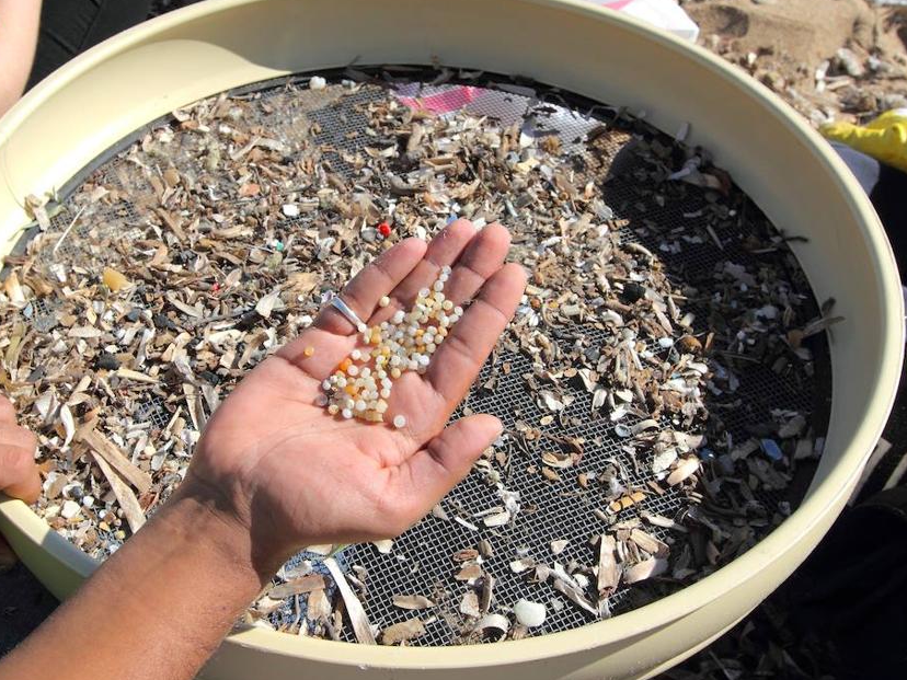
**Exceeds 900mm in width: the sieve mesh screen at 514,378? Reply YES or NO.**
NO

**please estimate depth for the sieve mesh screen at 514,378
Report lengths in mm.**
789mm

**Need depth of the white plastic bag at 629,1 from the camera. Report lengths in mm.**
1122mm

